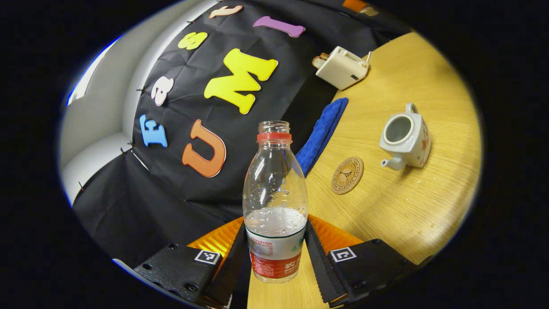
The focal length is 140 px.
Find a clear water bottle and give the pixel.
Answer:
[275,208]

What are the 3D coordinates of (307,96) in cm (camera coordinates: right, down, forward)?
(14.3, -29.0, 56.0)

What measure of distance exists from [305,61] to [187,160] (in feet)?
2.78

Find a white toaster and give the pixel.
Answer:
(341,67)

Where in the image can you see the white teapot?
[406,135]

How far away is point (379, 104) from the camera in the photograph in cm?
28.3

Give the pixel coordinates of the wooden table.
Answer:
(392,208)

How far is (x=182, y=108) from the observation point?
632 mm

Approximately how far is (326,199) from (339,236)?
0.25 metres

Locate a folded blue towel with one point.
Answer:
(323,133)

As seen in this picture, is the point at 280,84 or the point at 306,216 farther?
the point at 280,84

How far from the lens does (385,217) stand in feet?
0.44

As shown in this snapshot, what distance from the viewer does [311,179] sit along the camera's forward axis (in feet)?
1.52

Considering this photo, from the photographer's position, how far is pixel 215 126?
630mm

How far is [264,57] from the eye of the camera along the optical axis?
20.31 inches

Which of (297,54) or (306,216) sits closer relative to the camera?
(306,216)

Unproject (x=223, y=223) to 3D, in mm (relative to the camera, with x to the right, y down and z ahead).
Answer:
(-295, 446, 671)

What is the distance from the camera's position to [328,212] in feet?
0.88

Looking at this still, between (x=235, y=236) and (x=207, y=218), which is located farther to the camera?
(x=207, y=218)

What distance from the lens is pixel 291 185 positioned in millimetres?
97

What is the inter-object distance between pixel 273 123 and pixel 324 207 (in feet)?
0.92

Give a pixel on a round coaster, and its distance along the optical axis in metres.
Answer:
[347, 175], 0.284 metres

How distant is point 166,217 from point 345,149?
0.92m
